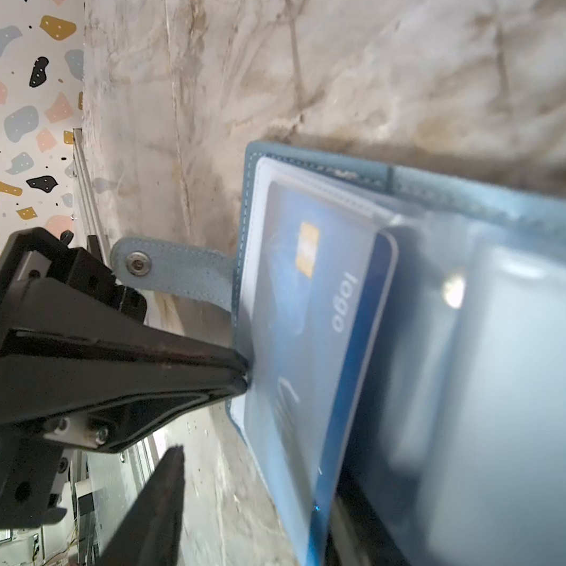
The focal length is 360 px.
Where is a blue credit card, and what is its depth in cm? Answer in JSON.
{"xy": [326, 260], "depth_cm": 7.9}
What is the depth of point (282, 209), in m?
0.095
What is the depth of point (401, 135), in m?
0.075
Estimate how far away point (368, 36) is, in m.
0.081
